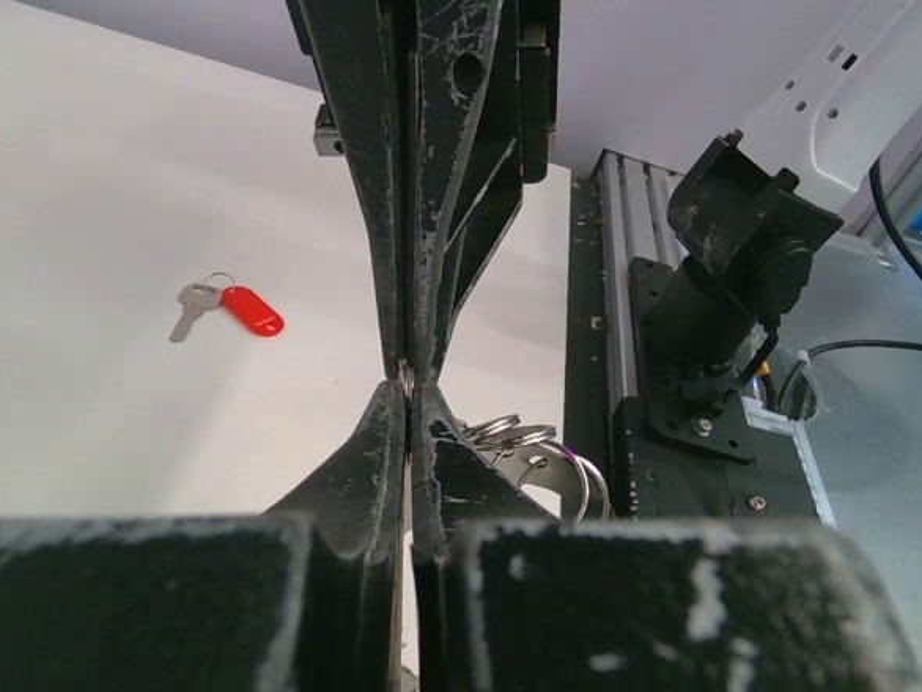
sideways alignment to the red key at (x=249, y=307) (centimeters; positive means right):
-10
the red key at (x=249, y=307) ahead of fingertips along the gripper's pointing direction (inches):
8
